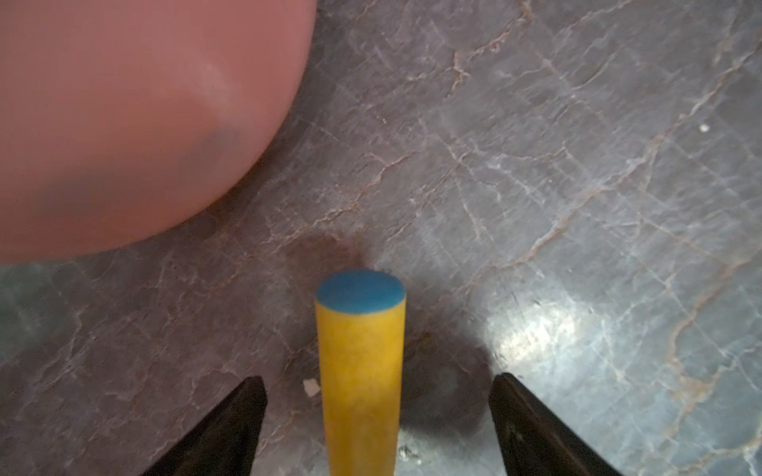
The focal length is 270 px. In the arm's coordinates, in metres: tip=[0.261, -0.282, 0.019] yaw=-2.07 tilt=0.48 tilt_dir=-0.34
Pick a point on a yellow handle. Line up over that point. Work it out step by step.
Yellow handle: pixel (358, 391)
Going straight down, the gripper lands at: (378, 387)
Offset right in the image ≈ -0.003 m
Offset up in the image ≈ 0.011 m
Image right, in the arm's axes = (cos(yaw), sin(yaw)) = (cos(-2.07), sin(-2.07)) = (-0.479, -0.878)
Image up, in the arm's axes = (-sin(yaw), cos(yaw)) = (0.878, -0.479)
Move = offset right * image right + offset up * image up = -0.003 * (-0.479, -0.878) + 0.011 * (0.878, -0.479) = (0.011, -0.003) m
Goal = tip + move = (0.261, -0.282) + (0.011, -0.003) = (0.272, -0.285) m
Distance to move = sqrt(0.011^2 + (-0.003)^2) = 0.011 m
Lined up before moving (within 0.02 m)? 0.011 < 0.02, so yes
